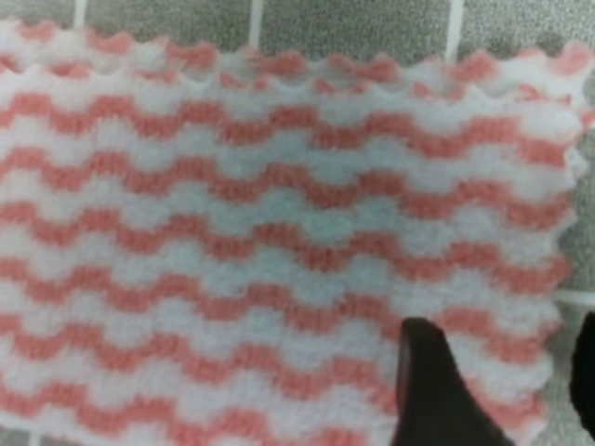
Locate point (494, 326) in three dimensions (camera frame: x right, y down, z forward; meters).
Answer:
(0.046, 0.020, 0.128)

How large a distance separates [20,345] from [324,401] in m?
0.080

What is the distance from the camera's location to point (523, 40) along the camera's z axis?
128 mm

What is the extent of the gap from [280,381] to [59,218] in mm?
70

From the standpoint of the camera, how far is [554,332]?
12.6cm

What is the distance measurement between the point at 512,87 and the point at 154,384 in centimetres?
11.0

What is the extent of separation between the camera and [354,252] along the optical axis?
0.438 feet

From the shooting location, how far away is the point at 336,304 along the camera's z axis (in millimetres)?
134

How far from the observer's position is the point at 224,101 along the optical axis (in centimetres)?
13.9

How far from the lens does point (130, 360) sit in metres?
0.144

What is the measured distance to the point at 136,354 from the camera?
0.470 ft

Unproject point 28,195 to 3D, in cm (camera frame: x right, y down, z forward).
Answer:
(-6.7, -1.1, 14.8)

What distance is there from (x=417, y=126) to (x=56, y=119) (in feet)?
0.299

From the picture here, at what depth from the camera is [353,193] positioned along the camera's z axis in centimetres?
13.4

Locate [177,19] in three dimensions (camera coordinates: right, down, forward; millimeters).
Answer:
(-28, -55, 143)

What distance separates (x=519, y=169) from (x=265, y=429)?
0.278 feet

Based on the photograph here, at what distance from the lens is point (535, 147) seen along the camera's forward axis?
4.97 inches
